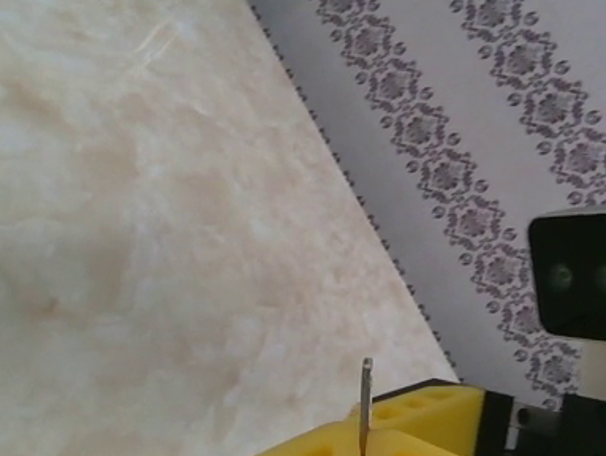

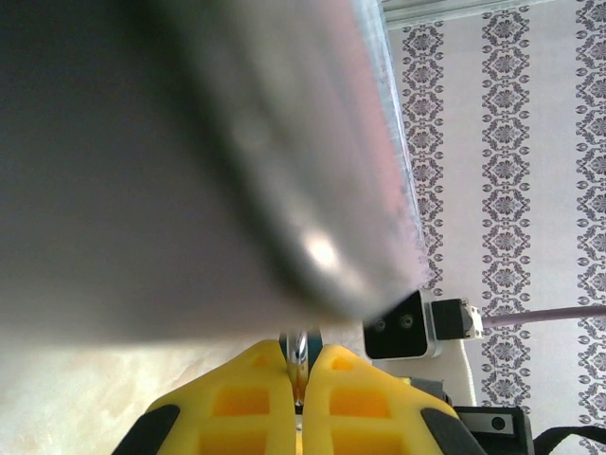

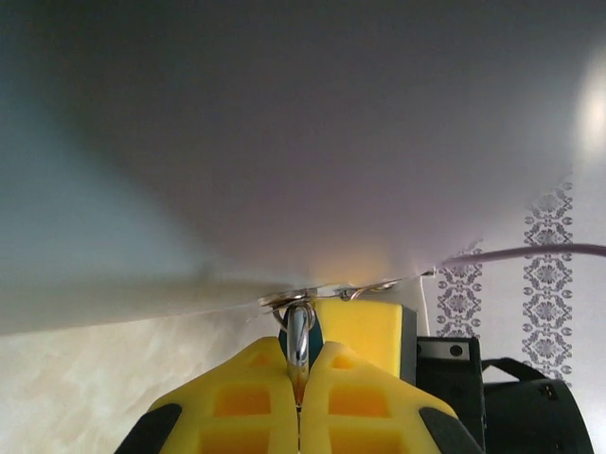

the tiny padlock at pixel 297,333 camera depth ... 3.1 inches
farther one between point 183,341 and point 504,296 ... point 504,296
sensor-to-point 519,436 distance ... 8.0 inches
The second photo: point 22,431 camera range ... 3.7 inches
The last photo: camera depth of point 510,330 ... 24.0 inches
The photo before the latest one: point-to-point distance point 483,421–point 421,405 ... 5.6 inches
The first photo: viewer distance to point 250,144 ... 21.2 inches
